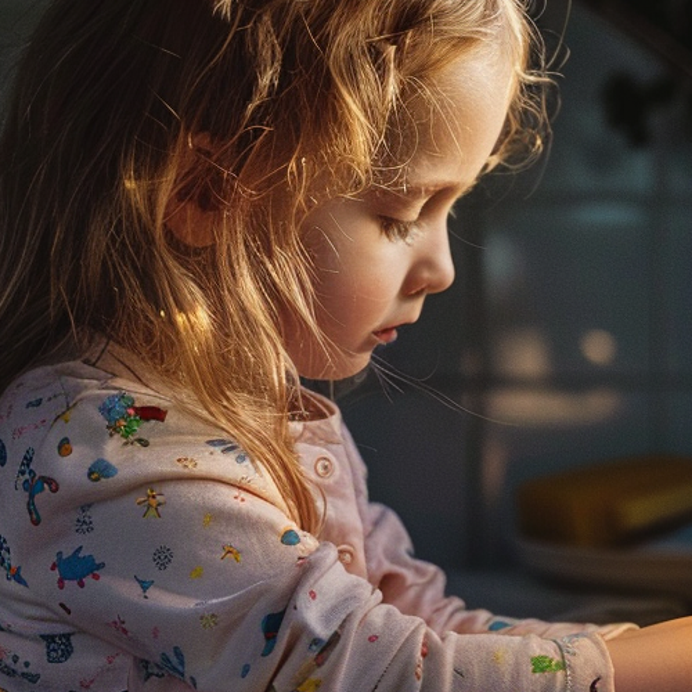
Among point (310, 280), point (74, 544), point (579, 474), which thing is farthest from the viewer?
point (579, 474)

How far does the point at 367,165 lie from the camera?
0.78 metres

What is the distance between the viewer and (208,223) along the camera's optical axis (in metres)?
0.79

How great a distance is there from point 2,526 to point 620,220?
103cm

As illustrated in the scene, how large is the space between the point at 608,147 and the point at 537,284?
0.17 meters

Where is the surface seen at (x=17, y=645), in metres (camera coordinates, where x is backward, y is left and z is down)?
(-0.73, 0.16, 0.15)

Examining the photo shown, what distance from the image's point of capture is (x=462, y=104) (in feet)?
2.67

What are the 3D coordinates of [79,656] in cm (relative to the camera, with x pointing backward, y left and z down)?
(-71, 13, 15)

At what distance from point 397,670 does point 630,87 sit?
3.54ft

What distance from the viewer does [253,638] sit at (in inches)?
25.0

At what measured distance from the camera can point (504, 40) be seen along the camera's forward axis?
2.77ft

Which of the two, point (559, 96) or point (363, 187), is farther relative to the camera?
point (559, 96)

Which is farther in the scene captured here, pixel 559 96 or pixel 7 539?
pixel 559 96

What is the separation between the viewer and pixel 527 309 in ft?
5.31

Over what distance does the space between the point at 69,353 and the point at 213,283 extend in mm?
81

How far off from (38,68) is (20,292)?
130 mm

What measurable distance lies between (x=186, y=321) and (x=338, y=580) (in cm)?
18

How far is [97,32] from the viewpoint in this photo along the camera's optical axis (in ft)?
2.67

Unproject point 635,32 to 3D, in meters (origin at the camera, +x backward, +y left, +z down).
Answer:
(-1.51, -0.30, -0.32)

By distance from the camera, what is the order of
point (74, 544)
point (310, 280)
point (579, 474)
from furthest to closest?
point (579, 474)
point (310, 280)
point (74, 544)

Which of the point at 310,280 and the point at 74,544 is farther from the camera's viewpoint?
the point at 310,280

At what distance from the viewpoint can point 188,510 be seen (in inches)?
25.6

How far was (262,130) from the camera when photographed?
0.78m
